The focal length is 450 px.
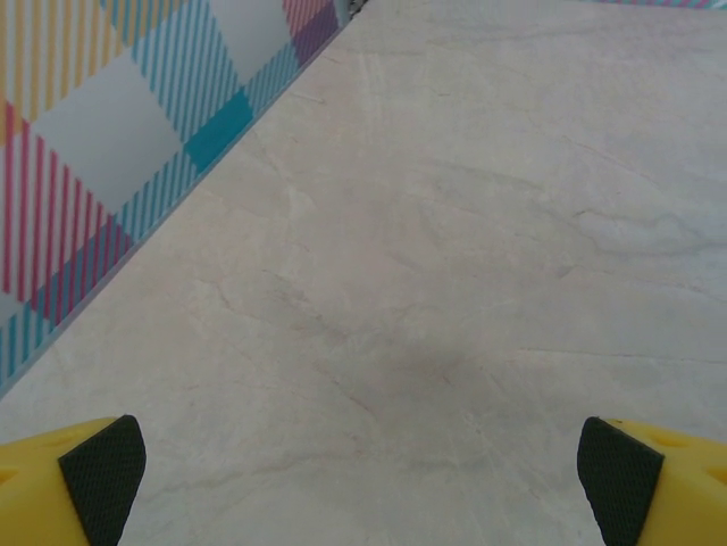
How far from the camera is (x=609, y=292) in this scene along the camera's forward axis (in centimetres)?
22.7

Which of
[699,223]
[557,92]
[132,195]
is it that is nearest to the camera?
[699,223]

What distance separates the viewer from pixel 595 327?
218mm

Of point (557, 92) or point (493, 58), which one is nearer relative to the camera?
point (557, 92)

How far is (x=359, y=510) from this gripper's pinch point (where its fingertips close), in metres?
0.12

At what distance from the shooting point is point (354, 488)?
0.641ft

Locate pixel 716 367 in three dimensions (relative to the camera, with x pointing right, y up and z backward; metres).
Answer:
(0.161, -0.042, -0.198)

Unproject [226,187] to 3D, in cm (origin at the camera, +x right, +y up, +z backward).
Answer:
(-9.5, 6.3, -32.4)

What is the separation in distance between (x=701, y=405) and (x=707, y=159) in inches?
6.20

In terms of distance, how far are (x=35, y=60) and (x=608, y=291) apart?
1.159 feet

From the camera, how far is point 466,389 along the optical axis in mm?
212

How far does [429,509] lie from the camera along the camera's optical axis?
186mm

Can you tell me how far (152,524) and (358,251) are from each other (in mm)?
172

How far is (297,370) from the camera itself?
9.15 inches

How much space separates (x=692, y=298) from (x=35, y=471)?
10.33 inches

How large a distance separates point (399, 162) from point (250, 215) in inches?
4.27

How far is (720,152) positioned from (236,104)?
373mm

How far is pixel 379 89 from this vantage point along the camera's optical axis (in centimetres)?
36.1

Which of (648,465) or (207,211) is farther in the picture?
(207,211)

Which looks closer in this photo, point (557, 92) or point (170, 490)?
point (170, 490)

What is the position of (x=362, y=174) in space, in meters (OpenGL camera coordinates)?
(0.004, 0.069, -0.307)

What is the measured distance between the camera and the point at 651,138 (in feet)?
0.92

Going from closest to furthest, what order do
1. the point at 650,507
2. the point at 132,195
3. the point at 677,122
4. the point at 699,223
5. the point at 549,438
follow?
the point at 650,507 → the point at 549,438 → the point at 699,223 → the point at 677,122 → the point at 132,195

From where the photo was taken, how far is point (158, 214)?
37.6 centimetres

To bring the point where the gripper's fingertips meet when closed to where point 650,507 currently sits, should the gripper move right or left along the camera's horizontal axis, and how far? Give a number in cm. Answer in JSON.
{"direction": "right", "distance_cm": 4.7}

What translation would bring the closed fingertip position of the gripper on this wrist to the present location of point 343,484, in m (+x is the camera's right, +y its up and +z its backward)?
(-0.007, -0.058, -0.104)

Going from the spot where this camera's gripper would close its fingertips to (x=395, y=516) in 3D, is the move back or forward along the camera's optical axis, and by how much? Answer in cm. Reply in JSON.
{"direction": "forward", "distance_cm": 9.4}
